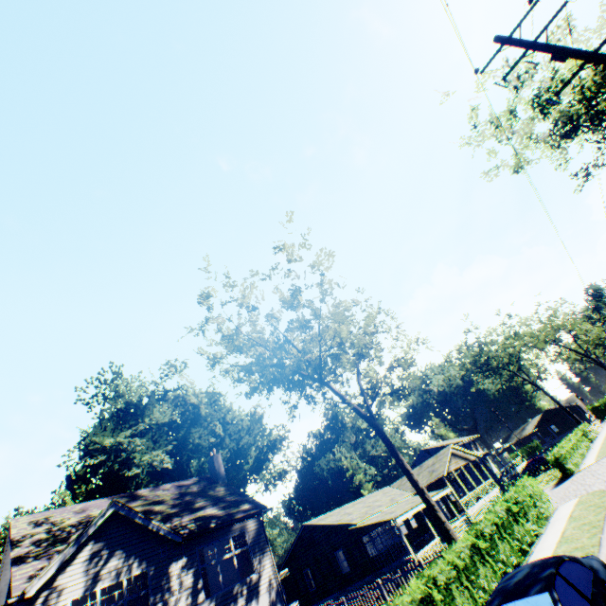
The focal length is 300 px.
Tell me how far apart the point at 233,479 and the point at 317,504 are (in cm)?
2411

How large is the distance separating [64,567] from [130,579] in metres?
2.65

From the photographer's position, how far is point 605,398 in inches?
2324

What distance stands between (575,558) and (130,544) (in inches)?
636

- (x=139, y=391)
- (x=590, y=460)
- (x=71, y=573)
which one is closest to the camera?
(x=71, y=573)

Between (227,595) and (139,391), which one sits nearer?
(227,595)

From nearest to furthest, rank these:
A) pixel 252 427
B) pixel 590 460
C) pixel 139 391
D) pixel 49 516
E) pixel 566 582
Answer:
pixel 566 582 → pixel 49 516 → pixel 590 460 → pixel 139 391 → pixel 252 427

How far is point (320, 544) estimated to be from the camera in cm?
2833

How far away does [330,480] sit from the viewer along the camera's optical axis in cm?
6009

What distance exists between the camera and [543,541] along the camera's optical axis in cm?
1318

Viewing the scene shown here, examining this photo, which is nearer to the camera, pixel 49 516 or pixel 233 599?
pixel 233 599

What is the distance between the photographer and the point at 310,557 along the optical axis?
1139 inches

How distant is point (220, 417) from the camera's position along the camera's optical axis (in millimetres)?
47938

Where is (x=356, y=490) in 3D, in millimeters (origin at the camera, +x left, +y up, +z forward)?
(-9628, -33656, 54531)

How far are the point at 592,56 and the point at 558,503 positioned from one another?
74.6ft

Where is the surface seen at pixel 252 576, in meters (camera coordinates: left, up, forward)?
(2.55, -13.77, 15.27)

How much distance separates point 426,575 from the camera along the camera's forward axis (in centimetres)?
916

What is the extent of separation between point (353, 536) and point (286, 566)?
35.3 feet

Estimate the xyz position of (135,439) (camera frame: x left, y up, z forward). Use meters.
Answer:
(21.96, -17.98, 39.81)

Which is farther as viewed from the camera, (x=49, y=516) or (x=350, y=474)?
(x=350, y=474)

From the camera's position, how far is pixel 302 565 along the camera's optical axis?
2942 cm

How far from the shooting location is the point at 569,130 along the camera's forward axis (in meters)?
17.6

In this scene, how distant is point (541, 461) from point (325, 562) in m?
26.8
